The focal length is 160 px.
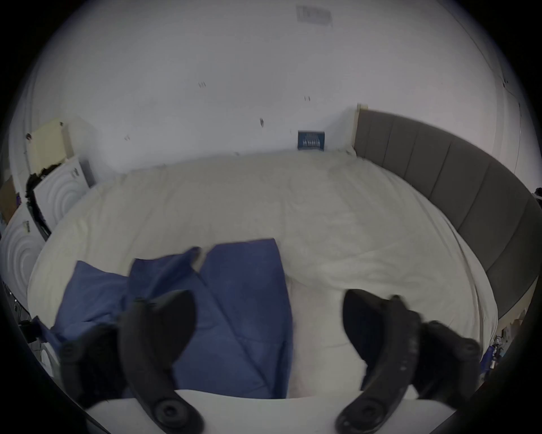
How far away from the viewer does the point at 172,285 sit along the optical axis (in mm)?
240

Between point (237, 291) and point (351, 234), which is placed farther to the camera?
point (351, 234)

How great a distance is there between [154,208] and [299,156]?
693 mm

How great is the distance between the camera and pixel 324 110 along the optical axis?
2.648 feet

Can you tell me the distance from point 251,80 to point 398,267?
1.03 meters

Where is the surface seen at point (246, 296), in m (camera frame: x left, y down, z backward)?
(0.039, 0.125, -0.234)

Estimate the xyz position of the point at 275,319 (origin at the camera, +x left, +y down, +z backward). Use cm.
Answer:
(-0.6, 15.0, -20.7)

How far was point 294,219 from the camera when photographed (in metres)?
0.38

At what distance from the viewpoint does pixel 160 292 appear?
0.22 m

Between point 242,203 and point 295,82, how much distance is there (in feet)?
2.64

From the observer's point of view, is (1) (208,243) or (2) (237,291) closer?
(2) (237,291)

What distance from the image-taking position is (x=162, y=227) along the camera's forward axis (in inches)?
14.58

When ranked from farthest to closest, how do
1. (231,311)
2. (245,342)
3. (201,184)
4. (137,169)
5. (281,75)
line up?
(137,169) > (281,75) > (201,184) > (231,311) > (245,342)

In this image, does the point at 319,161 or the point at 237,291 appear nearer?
the point at 237,291

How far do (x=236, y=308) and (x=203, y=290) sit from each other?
0.214ft

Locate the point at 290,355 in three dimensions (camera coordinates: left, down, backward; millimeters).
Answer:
(-26, 185, -161)

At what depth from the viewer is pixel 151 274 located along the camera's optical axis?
0.25 metres

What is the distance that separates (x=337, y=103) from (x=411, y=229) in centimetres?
86.7

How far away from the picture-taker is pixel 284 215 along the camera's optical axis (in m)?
0.40

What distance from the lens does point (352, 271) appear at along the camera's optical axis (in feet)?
0.87

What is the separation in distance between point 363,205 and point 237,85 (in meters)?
0.88

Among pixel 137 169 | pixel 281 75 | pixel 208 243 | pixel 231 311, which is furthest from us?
pixel 137 169

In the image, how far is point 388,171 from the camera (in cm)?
56.3
